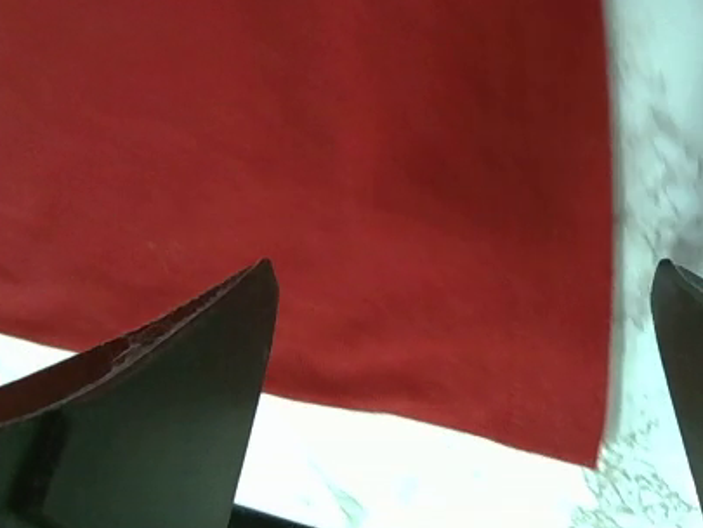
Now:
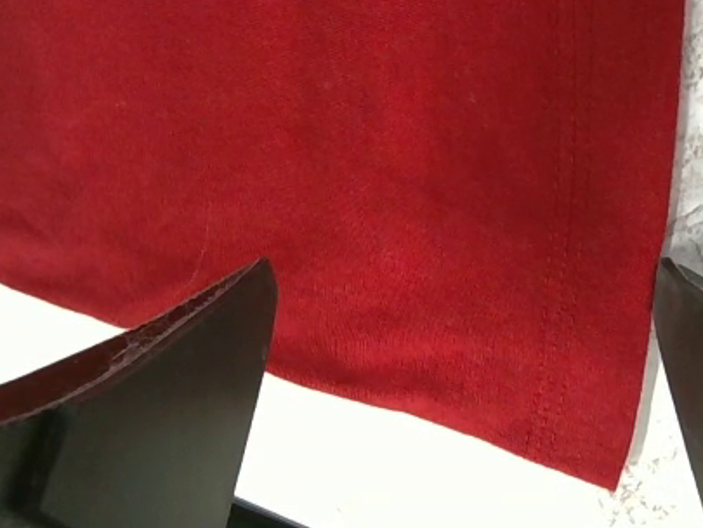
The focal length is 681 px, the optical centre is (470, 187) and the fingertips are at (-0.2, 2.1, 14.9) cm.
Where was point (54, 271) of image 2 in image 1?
[31, 311]
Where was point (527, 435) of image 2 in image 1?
[506, 424]
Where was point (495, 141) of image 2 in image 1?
[443, 155]
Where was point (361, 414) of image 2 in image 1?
[345, 419]
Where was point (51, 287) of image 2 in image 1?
[29, 326]
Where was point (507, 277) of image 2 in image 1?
[472, 280]
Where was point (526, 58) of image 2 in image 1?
[462, 76]
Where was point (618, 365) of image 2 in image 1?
[586, 352]
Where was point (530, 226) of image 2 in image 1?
[487, 232]
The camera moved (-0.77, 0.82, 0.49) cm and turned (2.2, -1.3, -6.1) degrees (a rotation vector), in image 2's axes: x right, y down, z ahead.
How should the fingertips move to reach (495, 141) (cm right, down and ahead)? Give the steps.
In image 1: (443, 155)
Lens distortion: small
Without the rotation = (443, 155) rotated by (-2.2, 1.3, 6.1) degrees = (461, 179)
Disparity in y = 179 - 141 = 38 px
Pixels from centre = 179 - 187 = -8 px
Depth = (focal length * move down - pixels from centre * move ahead) / disparity = (681 * 0.82 - (-8) * 0.49) / 38 = (558.42 - (-3.92)) / 38 = 562.34 / 38 = 14.8 cm
Right of the camera = (x - centre x) * depth / focal length = (495 - 470) * 14.8 / 681 = 0.5 cm
Down from the camera = (y - centre y) * depth / focal length = (141 - 187) * 14.8 / 681 = -1.0 cm
Offset = (right, down, depth) - fingertips = (0.5, -1.0, 14.8) - (-0.2, 2.1, 14.9) = (0.7, -3.1, -0.1) cm
Between the fingers? no
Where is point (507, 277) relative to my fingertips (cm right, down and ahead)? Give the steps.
In image 1: (472, 280)
Lens distortion: small
Without the rotation = (472, 280) rotated by (-2.2, 1.3, 6.1) degrees = (476, 307)
Disparity in x = 476 - 507 = -31 px
Pixels from centre = 476 - 470 = 6 px
Depth = (focal length * move right - pixels from centre * move ahead) / disparity = (681 * (-0.77) - 6 * 0.49) / (-31) = (-524.37 - 2.94) / (-31) = -527.31 / (-31) = 17.0 cm
Right of the camera = (x - centre x) * depth / focal length = (507 - 470) * 17.0 / 681 = 0.9 cm
Down from the camera = (y - centre y) * depth / focal length = (277 - 187) * 17.0 / 681 = 2.2 cm
Offset = (right, down, depth) - fingertips = (0.9, 2.2, 17.0) - (-0.2, 2.1, 14.9) = (1.1, 0.1, 2.1) cm
Between the fingers? maybe
